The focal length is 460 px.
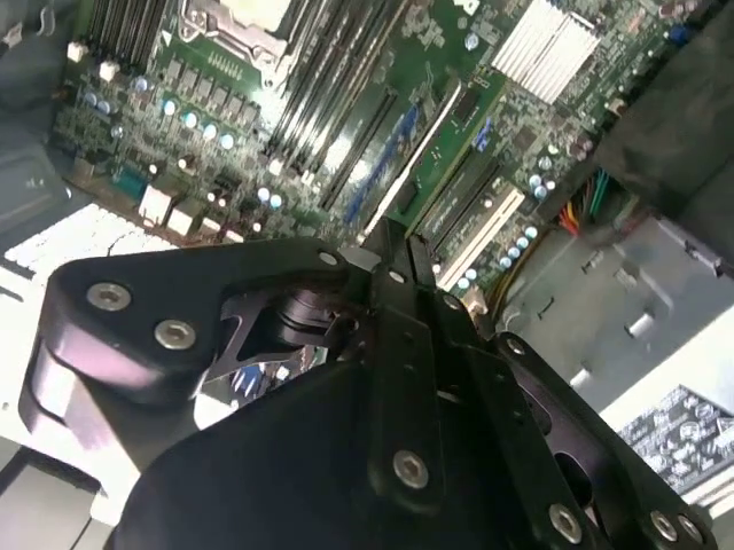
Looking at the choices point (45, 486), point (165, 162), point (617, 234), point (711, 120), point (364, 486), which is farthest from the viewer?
point (45, 486)

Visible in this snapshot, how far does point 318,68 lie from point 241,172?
0.09 meters

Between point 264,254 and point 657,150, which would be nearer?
point 264,254

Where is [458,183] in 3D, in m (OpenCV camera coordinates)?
(0.062, -0.059, 0.302)

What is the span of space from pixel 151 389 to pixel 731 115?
23.1 cm

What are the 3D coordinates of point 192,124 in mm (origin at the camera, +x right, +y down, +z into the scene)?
(-112, -96, 291)

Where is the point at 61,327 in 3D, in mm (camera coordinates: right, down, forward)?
(-44, 8, 66)

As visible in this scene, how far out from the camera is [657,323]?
7.66 inches

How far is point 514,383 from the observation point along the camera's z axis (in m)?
0.10

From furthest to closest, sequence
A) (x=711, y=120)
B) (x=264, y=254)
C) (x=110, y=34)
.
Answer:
1. (x=110, y=34)
2. (x=711, y=120)
3. (x=264, y=254)

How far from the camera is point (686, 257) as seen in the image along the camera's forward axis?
0.20 metres

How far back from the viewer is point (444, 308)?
0.404ft

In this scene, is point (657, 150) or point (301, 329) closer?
point (301, 329)

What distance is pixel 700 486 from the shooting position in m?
0.21

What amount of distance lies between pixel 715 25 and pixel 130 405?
11.61 inches

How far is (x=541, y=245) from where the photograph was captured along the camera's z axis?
31.0 cm

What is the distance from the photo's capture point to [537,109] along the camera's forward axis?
0.28m

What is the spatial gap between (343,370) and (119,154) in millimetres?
299

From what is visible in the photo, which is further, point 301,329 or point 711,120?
point 711,120

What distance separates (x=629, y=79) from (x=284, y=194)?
0.23 meters

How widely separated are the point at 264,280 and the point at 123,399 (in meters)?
0.04

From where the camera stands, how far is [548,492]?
70mm

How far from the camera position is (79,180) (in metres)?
0.30
